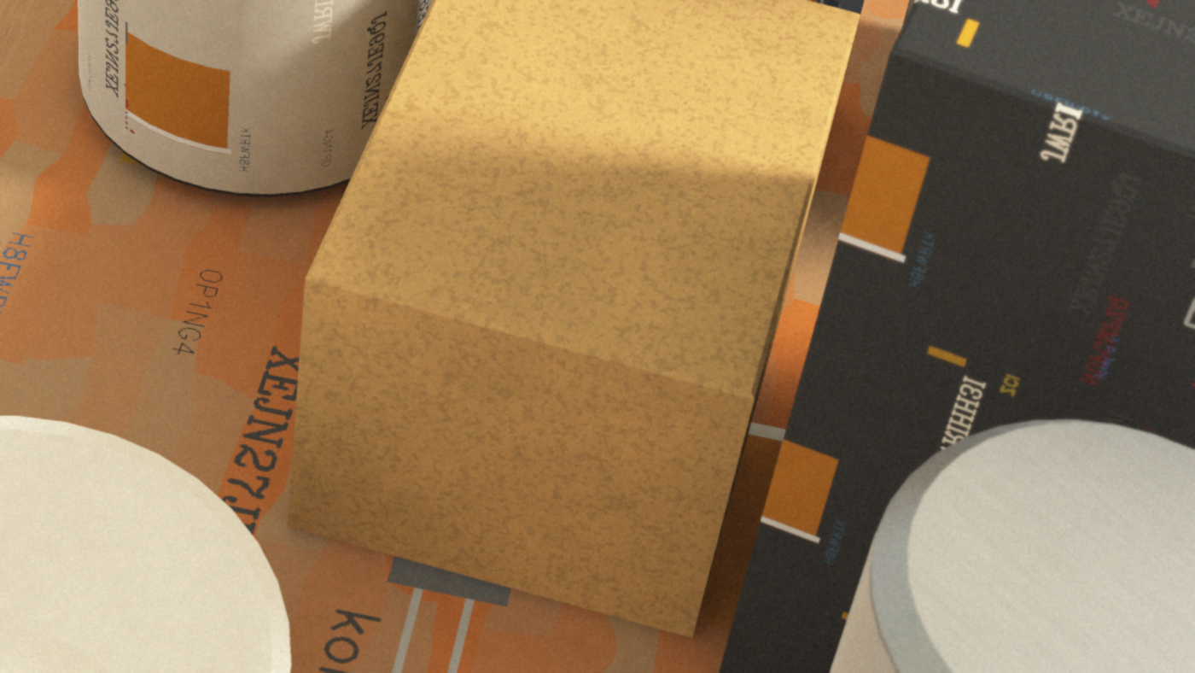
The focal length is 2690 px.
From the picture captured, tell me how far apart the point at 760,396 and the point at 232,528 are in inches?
4.97

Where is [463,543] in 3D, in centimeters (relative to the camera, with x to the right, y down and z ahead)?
(-2.4, 3.8, 48.8)

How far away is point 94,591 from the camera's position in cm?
47.0

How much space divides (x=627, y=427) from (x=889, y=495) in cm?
4.7

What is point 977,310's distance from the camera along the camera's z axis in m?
0.40

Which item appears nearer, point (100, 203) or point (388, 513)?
point (388, 513)

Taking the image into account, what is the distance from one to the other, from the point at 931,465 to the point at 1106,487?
2.4 centimetres

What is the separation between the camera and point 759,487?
0.52 meters

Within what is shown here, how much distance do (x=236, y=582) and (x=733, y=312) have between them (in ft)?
0.31

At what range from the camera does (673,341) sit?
1.473ft

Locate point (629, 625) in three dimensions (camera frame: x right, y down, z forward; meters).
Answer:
(0.006, 0.053, 0.493)

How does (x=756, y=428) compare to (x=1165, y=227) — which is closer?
(x=1165, y=227)

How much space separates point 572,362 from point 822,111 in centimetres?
7.9

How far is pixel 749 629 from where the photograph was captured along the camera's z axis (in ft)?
1.55

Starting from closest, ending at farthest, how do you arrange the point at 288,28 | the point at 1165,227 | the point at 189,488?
the point at 1165,227
the point at 189,488
the point at 288,28

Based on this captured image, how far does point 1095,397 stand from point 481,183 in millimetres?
120

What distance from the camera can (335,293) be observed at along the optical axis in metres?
0.45

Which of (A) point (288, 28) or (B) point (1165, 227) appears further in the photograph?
(A) point (288, 28)

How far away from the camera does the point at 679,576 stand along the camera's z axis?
0.48m

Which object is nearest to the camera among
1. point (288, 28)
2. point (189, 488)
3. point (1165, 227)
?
point (1165, 227)

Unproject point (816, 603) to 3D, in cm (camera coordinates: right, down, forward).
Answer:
(3.8, 4.6, 46.2)

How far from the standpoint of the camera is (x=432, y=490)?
480 mm

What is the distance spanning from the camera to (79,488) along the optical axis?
467 millimetres
